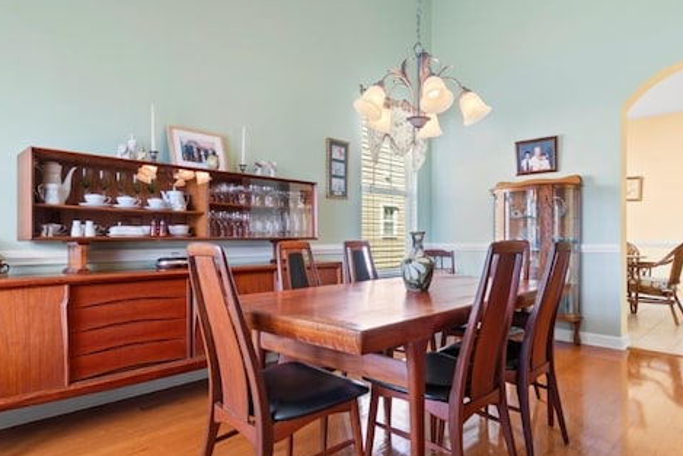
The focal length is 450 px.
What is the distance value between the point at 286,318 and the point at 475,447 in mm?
1294

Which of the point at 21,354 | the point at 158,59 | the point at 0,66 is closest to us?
the point at 21,354

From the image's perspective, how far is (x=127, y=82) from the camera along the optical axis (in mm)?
3140

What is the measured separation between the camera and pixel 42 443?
2423mm

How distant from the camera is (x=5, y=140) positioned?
8.86 feet

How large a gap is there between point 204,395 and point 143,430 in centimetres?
60

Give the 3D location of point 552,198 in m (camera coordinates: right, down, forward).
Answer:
(2.00, -0.27, 4.09)

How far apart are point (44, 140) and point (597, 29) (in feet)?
14.9

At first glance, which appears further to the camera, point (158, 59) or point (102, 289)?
point (158, 59)

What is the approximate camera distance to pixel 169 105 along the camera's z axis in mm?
3323

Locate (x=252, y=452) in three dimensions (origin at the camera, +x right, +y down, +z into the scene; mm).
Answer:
(-429, 1101, 2201)

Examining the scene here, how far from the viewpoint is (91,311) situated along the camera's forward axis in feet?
8.11

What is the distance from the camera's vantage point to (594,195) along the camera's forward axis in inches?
159

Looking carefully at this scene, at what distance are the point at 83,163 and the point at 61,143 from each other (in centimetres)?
17

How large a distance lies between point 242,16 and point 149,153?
1456 mm

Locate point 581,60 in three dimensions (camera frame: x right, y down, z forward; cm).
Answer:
(230, -160, 416)

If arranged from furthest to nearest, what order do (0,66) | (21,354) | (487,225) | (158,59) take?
(487,225) > (158,59) > (0,66) > (21,354)

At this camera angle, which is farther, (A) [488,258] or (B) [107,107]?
(B) [107,107]

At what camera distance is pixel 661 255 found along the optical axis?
6586 millimetres

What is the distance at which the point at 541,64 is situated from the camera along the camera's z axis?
444cm

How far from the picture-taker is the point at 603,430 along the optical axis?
89.1 inches

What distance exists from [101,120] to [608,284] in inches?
169

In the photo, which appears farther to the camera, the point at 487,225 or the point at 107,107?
the point at 487,225
